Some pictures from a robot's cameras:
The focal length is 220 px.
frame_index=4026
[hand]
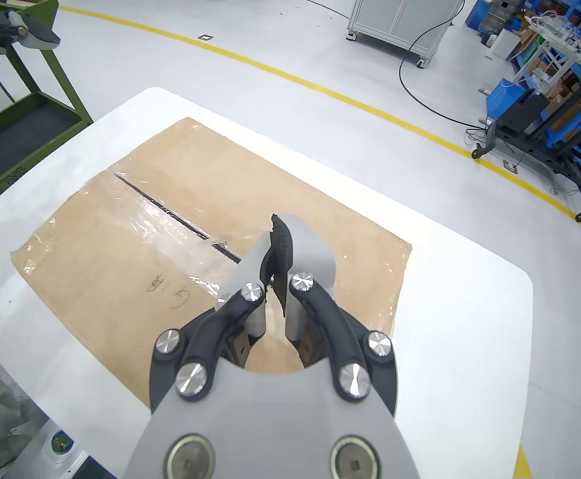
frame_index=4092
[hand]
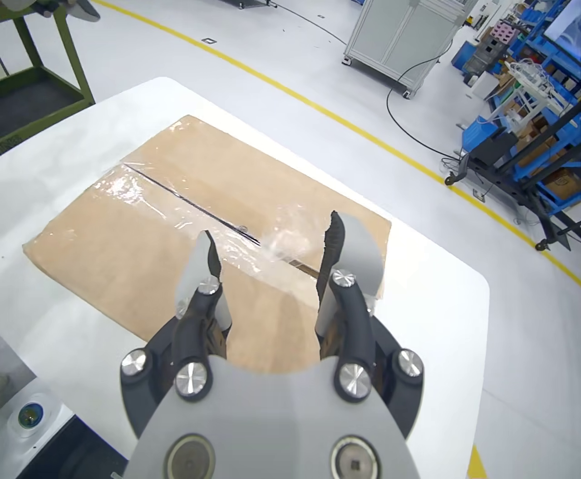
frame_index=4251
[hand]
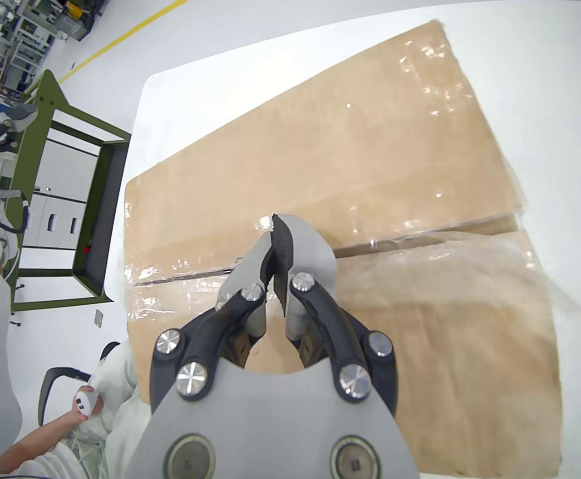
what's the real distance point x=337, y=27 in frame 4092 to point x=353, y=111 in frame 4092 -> 2.48 metres or so.
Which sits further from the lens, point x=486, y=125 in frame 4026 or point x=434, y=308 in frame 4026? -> Point x=486, y=125 in frame 4026 is the more distant one.
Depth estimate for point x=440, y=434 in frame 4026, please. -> It's roughly 0.28 metres from the lens.
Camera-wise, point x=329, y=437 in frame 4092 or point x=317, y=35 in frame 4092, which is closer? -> Point x=329, y=437 in frame 4092 is in front.
